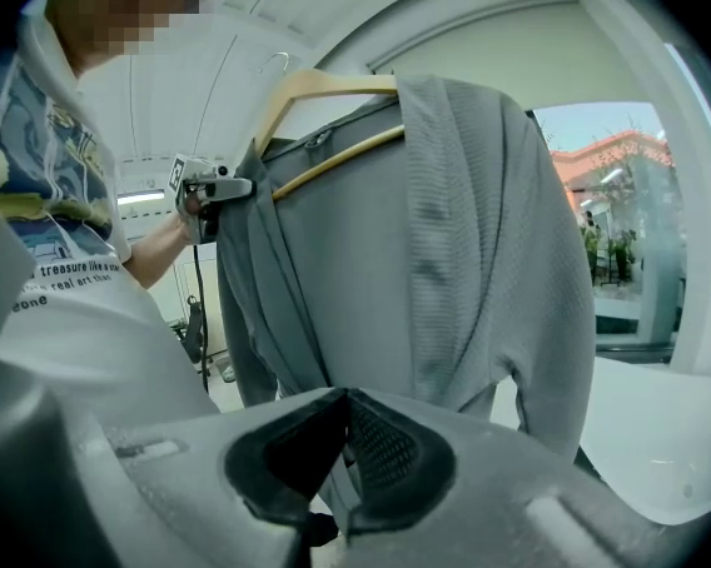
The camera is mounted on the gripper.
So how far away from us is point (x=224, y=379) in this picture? approximately 181 cm
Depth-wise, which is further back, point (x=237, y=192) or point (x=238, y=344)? point (x=238, y=344)
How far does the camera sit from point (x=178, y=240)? approximately 27 cm
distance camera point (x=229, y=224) approximately 25 cm
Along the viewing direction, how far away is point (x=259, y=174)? approximately 22 cm
